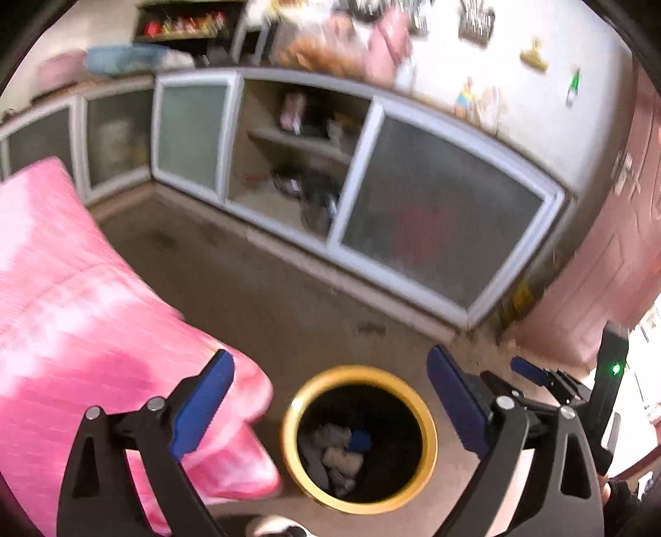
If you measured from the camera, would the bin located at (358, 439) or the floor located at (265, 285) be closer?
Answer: the bin
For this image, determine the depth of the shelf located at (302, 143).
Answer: 35 in
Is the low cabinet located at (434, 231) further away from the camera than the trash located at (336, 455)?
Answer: yes
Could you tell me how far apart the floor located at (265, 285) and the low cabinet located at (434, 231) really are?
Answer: 24 in
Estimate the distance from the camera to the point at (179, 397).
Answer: 3 in
